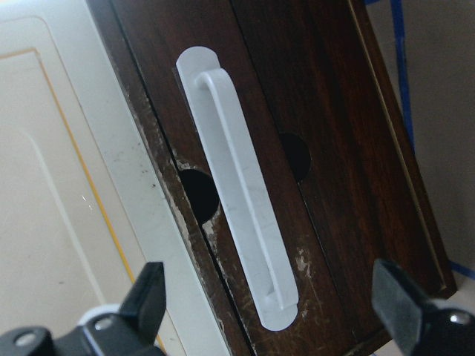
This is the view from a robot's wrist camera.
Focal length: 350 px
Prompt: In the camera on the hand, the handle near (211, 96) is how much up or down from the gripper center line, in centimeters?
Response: Offset is 7.6 cm up.

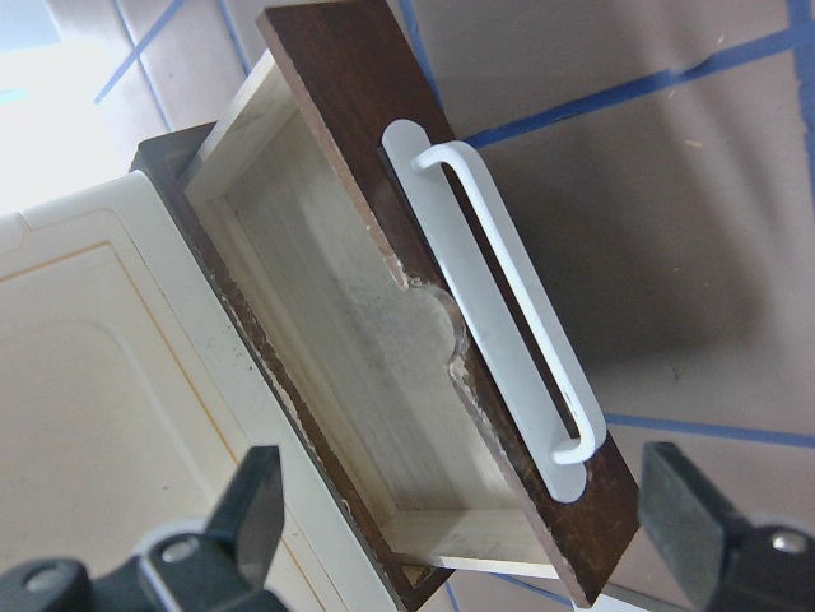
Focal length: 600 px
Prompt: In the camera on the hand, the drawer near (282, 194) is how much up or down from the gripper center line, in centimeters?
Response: Offset is 6.0 cm up.

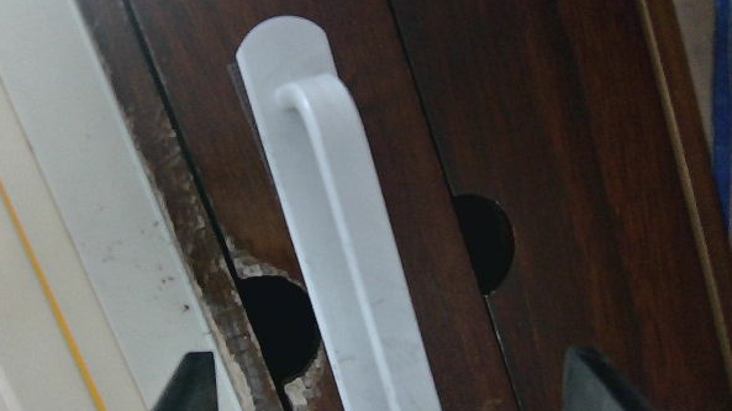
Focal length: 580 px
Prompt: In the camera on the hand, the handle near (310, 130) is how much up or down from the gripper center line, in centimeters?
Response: Offset is 5.9 cm up.

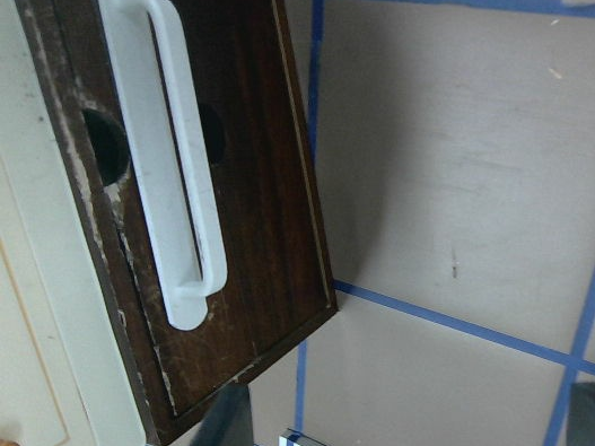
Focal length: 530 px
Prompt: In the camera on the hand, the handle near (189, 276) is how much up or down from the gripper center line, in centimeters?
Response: Offset is 0.1 cm up.

